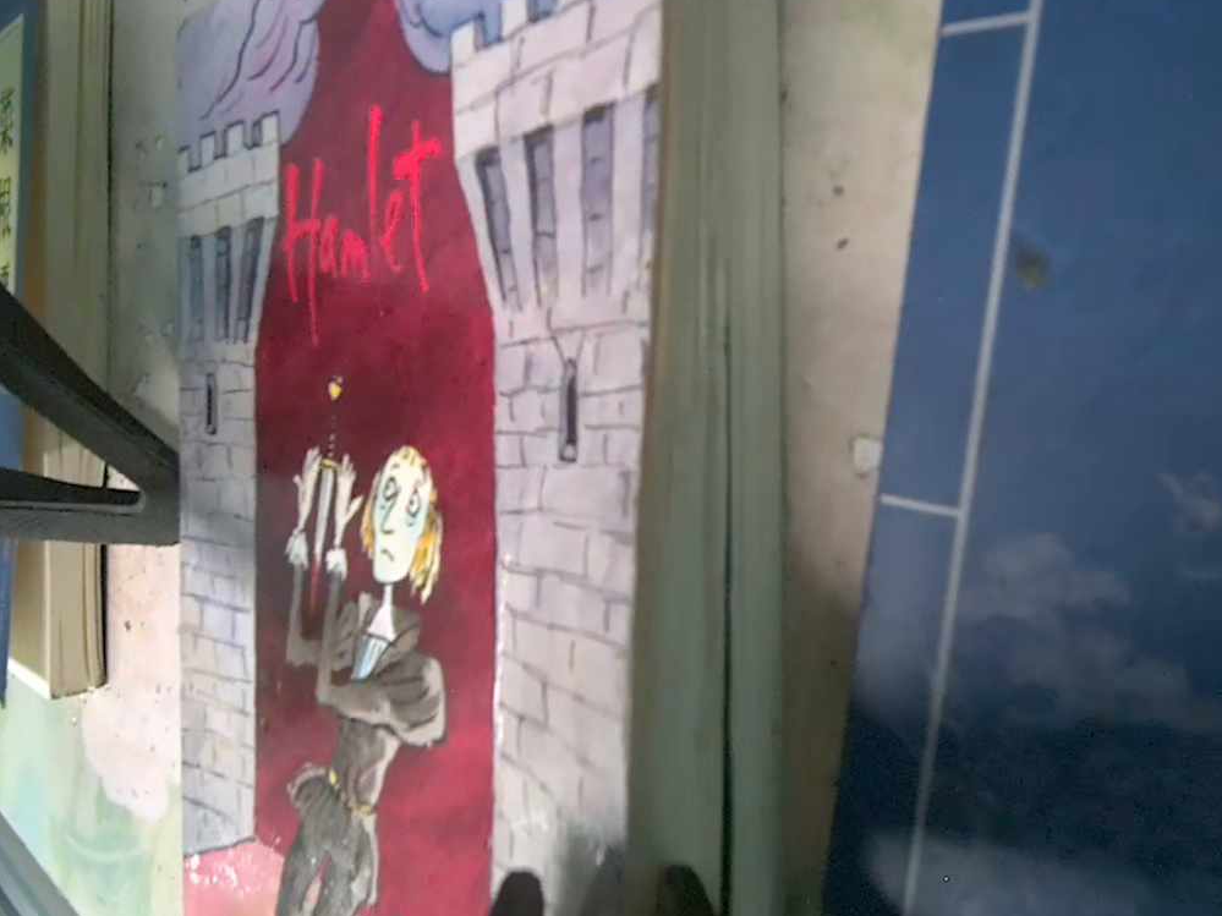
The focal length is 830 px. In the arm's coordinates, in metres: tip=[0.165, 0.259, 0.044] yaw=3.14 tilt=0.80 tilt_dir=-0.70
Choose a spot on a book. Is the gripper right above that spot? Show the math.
Book: at (16, 55)
Going straight down, the gripper lands at: (686, 835)
Gap right in the image ≈ -0.193 m
Gap up in the image ≈ 0.149 m
Image right, in the arm's axes = (cos(yaw), sin(yaw)) = (cos(3.14), sin(3.14)) = (-1.000, 0.002)
Image up, in the arm's axes = (-sin(yaw), cos(yaw)) = (-0.002, -1.000)
Move = gap right × image right + gap up × image up = -0.193 × (-1.000, 0.002) + 0.149 × (-0.002, -1.000) = (0.193, -0.149) m
Goal = tip + move = (0.165, 0.259) + (0.193, -0.149) = (0.358, 0.110) m
Distance to move = √(0.193² + (-0.149)²) = 0.244 m
Lined up (within 0.02 m)? 0.244 ≥ 0.02, so no
